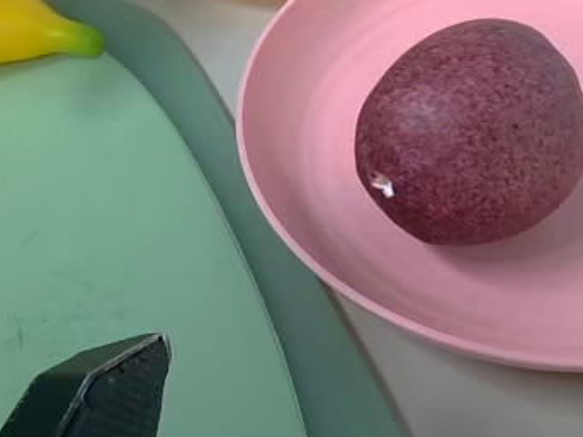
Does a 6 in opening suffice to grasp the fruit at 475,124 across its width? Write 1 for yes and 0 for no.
1

